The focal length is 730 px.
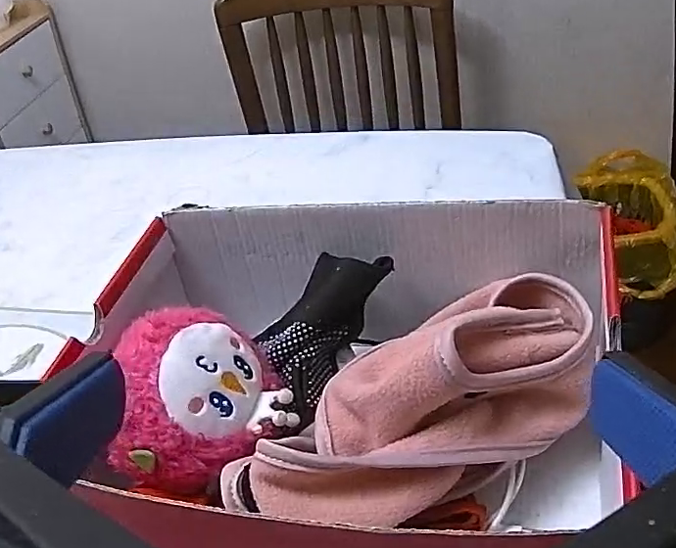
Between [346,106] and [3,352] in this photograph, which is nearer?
[3,352]

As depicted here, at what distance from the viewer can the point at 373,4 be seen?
1.24 m

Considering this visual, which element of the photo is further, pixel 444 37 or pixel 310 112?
pixel 310 112

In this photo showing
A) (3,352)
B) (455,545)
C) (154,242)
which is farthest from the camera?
(3,352)

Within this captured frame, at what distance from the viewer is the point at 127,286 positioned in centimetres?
41.8

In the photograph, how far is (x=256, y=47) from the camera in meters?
1.37

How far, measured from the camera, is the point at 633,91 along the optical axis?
4.416 ft

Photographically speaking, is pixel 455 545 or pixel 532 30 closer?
pixel 455 545

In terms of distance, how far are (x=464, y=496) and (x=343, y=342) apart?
0.12 metres

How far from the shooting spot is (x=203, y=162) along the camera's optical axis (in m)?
0.75

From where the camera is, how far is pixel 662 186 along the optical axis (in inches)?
53.30

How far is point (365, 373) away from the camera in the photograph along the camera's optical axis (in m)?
0.36

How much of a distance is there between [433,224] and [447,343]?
0.12 metres

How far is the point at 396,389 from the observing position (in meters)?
0.33

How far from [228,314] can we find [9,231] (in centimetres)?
34.8

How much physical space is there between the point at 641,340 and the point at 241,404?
1.18m

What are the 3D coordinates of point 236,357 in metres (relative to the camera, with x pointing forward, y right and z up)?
(0.366, -0.051, -0.043)

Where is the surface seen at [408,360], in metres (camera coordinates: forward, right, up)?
(0.332, 0.032, -0.040)

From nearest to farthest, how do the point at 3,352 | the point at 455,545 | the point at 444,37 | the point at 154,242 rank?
1. the point at 455,545
2. the point at 154,242
3. the point at 3,352
4. the point at 444,37

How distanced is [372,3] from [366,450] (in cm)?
104.7

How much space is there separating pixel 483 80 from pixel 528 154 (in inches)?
31.47

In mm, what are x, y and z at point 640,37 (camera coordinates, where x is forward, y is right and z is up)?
(1271, 583, 446)

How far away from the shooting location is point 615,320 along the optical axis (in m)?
0.32
